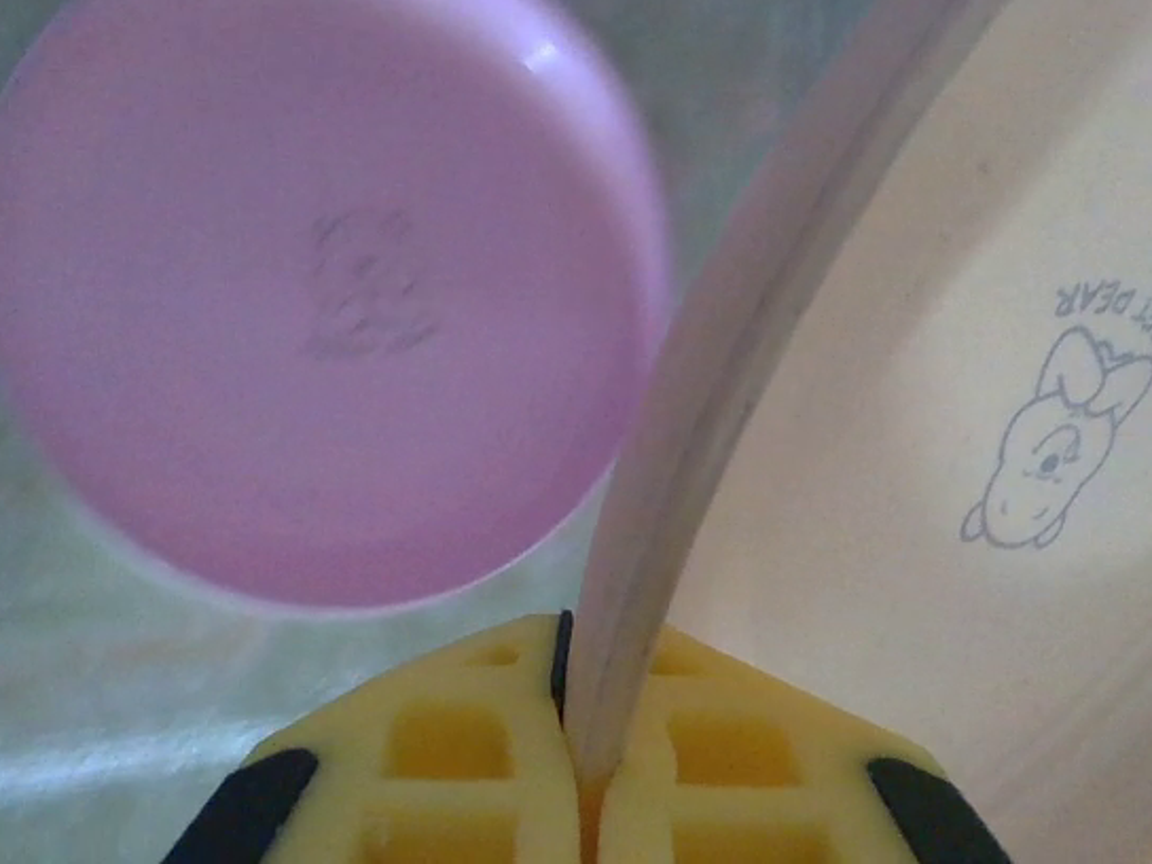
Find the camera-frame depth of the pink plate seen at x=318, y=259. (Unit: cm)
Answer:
about 25.5 centimetres
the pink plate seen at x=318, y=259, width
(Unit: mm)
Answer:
about 207 millimetres
